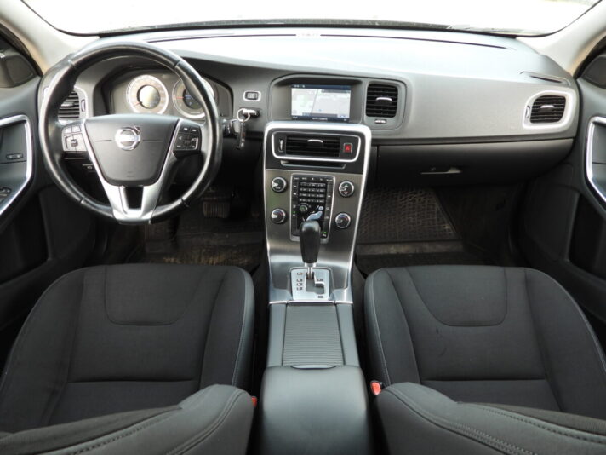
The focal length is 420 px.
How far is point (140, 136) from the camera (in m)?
0.858
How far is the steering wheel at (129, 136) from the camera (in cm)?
90.5
